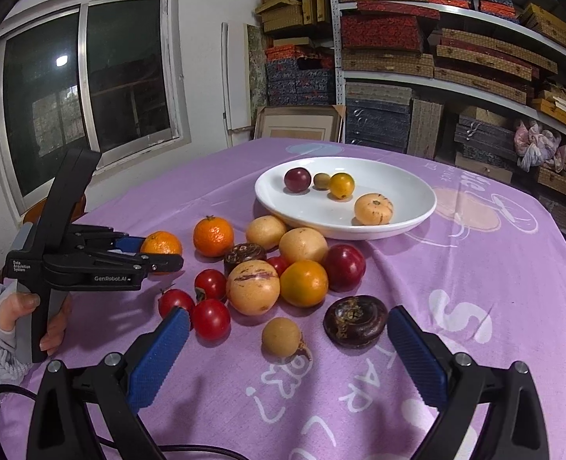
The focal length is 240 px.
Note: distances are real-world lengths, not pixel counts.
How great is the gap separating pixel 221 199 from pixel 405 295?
0.313 m

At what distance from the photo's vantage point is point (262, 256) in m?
0.229

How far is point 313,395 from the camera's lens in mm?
122

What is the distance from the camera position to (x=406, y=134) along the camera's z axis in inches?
45.78

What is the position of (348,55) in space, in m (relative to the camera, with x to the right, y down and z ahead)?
(0.367, -1.017, 1.089)

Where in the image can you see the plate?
(409, 219)

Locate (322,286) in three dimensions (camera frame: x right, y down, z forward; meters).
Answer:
(0.030, 0.043, 0.180)

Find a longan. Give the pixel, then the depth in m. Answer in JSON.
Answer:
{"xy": [282, 337], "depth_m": 0.148}

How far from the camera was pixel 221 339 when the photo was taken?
171 millimetres

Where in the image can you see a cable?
(213, 449)

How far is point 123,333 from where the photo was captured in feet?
0.563

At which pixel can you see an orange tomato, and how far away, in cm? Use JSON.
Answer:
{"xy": [304, 283], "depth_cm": 17.8}

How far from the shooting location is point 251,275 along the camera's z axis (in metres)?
0.174

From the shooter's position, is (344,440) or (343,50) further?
(343,50)

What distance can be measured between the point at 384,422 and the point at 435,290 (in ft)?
0.447

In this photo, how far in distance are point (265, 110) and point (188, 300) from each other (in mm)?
1647

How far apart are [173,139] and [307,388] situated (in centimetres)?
158.4

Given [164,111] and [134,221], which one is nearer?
[134,221]

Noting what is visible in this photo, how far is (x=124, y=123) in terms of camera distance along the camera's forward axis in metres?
1.100

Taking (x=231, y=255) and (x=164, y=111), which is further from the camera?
(x=164, y=111)

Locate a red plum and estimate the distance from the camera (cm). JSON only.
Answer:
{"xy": [344, 268], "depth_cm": 19.2}

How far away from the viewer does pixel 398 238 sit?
26.8 centimetres

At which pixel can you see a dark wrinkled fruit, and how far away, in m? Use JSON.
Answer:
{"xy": [356, 321], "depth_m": 0.155}
